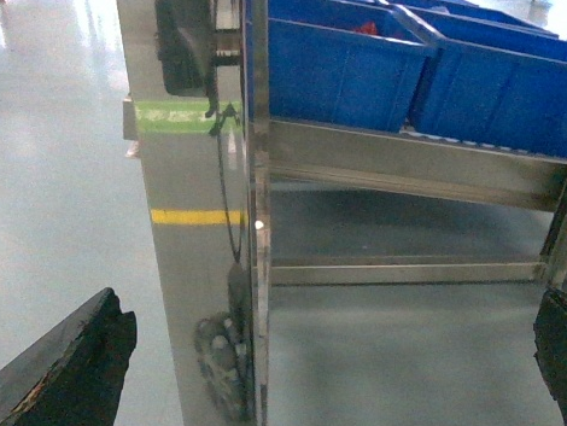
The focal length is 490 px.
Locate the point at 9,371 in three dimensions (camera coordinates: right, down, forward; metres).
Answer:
(-0.041, 0.024, 0.074)

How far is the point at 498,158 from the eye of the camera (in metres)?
0.851

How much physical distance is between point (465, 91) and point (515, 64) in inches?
3.62

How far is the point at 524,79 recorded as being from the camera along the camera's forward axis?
835mm

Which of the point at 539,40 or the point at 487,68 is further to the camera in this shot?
the point at 539,40

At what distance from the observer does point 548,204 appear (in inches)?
35.76

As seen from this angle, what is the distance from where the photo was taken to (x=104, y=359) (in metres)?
0.088

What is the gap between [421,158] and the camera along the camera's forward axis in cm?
84.8

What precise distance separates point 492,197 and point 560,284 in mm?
211

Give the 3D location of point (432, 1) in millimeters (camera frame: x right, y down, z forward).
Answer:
(453, -646, 1457)

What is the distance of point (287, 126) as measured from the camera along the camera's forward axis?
2.633 feet

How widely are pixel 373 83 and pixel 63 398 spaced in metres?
0.818

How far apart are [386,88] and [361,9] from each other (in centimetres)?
32.2

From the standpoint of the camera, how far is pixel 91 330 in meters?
0.083

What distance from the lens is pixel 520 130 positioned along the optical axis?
89.5 cm

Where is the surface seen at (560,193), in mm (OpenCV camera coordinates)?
(514, -36, 893)

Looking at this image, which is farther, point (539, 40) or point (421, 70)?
point (539, 40)

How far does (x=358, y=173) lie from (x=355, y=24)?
409 millimetres

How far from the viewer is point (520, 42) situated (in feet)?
3.690

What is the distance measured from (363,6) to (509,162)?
474mm
